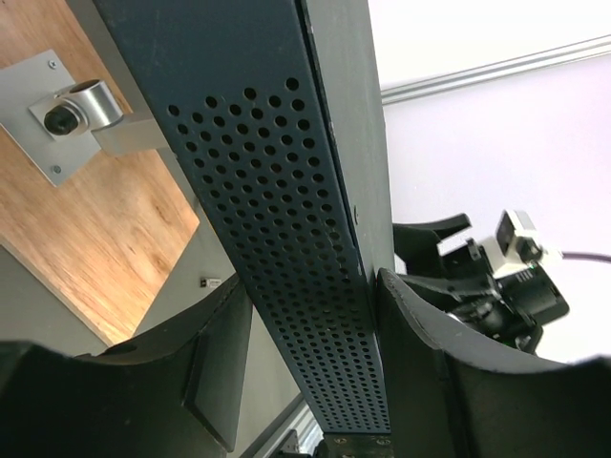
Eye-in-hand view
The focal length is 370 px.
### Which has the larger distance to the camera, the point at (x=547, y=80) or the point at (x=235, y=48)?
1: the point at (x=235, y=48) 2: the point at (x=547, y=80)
2

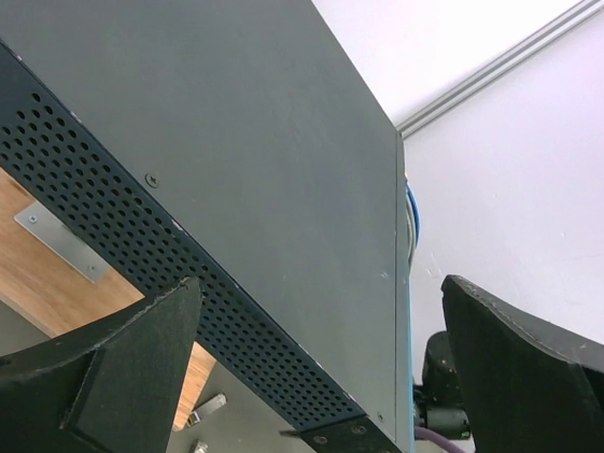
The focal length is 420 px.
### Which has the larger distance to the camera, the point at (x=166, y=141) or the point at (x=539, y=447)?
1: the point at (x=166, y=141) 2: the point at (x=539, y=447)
1

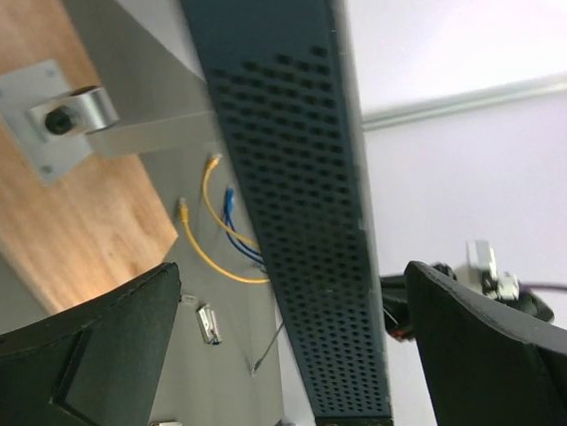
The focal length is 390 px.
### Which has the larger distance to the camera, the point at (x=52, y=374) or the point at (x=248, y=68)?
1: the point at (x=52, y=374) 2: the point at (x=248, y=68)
2

